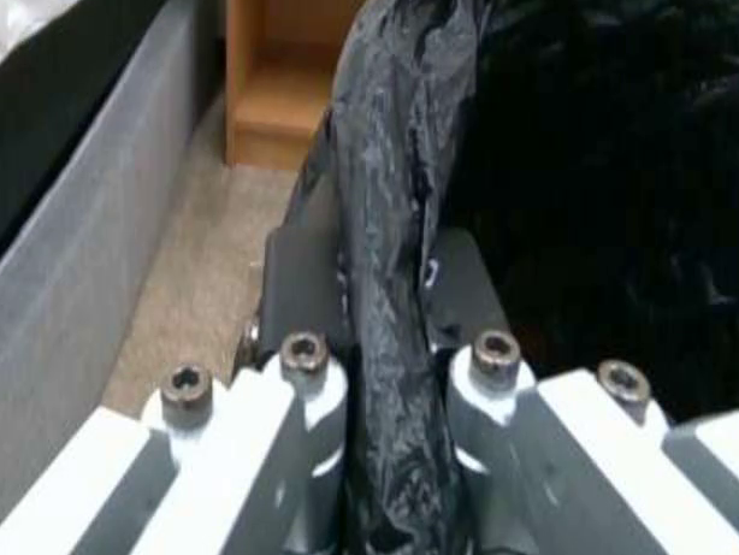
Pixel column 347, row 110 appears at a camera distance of 11 centimeters.
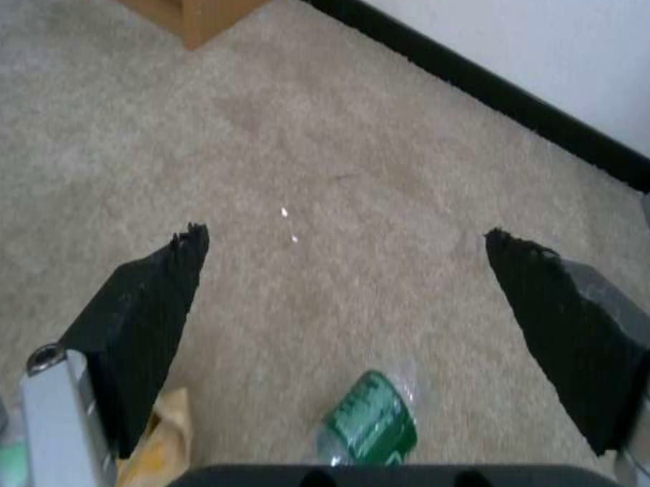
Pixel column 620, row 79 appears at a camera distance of 62 centimeters.
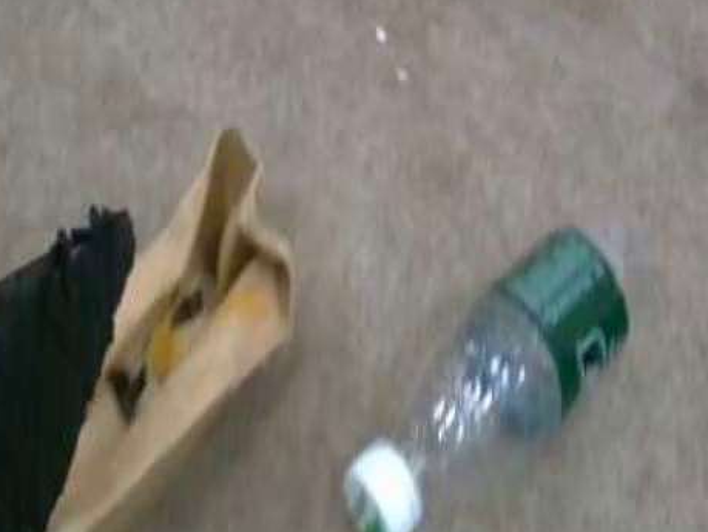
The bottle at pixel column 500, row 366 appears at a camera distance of 33 centimeters.
